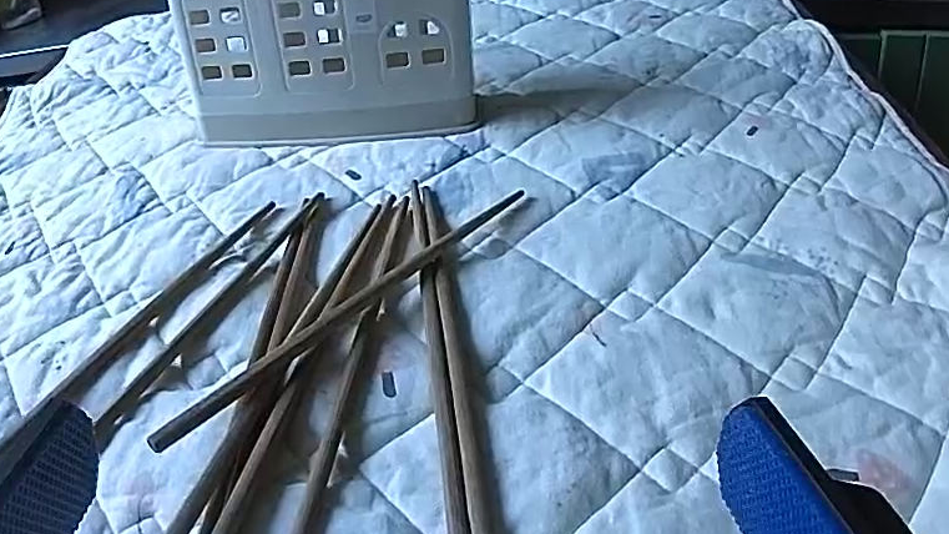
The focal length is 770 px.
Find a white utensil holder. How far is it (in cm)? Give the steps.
Location: (329, 20)
Endpoints: (177, 36), (468, 12)
Apparent span = √((468 - 177)² + (36 - 12)²) = 292 px
True span ≈ 18.6 cm
Distance from the camera = focal length · true span / apparent span = 770 · 18.6 / 292 = 49.0 cm
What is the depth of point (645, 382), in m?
0.290
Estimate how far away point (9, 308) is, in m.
0.377
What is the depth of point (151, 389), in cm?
31.7
